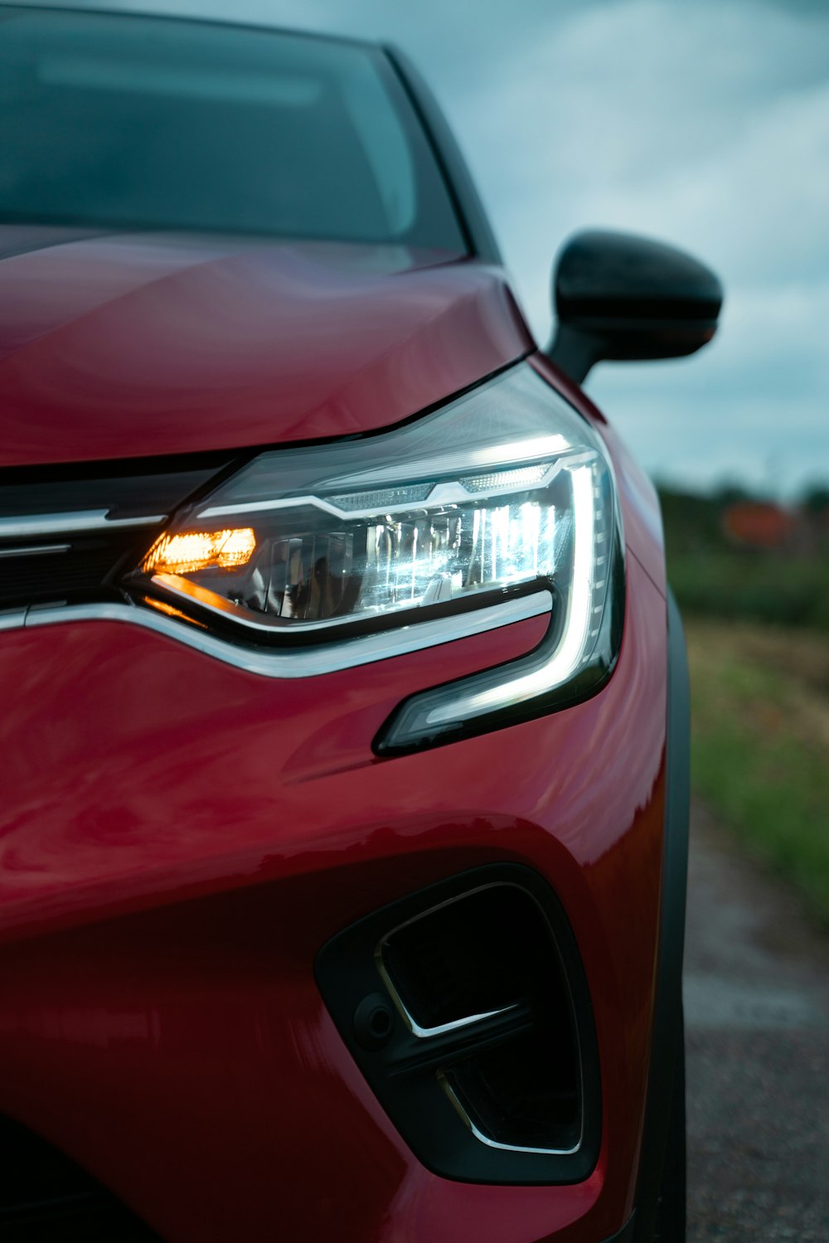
### I'm curious how wide the black side mirror housing at (629, 301) is. Measure in meters. No need to be exact. Digits only.
0.2

### What's the actual width across the air intake vent at (473, 1026)? Measure in meters. No need to be exact. Digits only.
0.2

### Which of the headlight lens at (408, 532) and the black side mirror housing at (629, 301) is at the greater distance from the camera?
black side mirror housing

